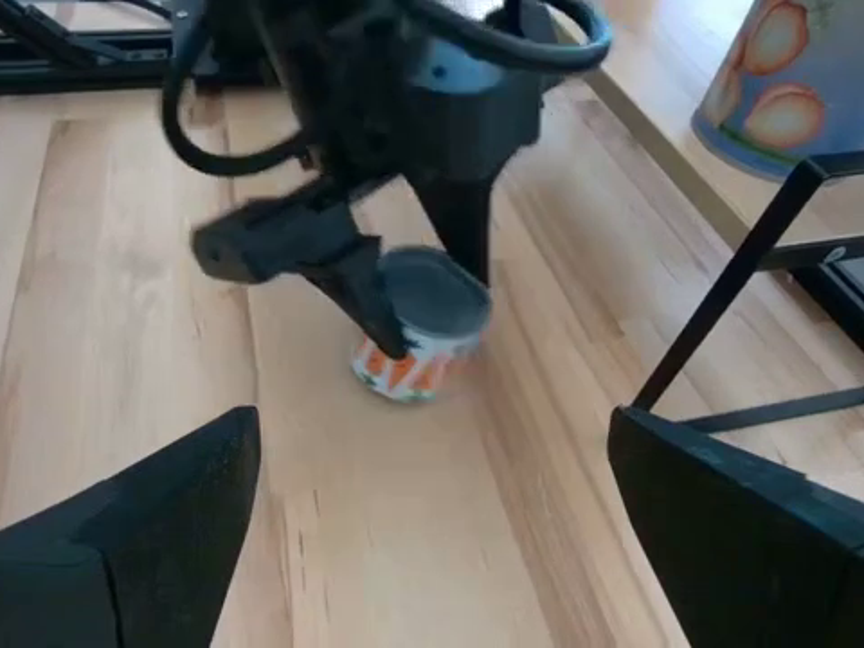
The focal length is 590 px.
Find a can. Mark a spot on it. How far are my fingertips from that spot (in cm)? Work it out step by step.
Where the fingertips would meet: pixel (447, 428), depth ≈ 10.9 cm
Can: pixel (441, 303), depth ≈ 29.9 cm
Ahead = object depth - fingertip depth = 29.9 - 10.9 = 19.0 cm
Right of the fingertips ≈ 1.6 cm
Down from the fingertips ≈ -3.1 cm
Straight-line distance = sqrt(ahead^2 + right^2 + down^2) = sqrt(19.0^2 + 1.6^2 + (-3.1)^2) = 19.3 cm
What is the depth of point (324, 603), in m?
0.259
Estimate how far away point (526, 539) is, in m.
0.286
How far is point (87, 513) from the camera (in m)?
0.065
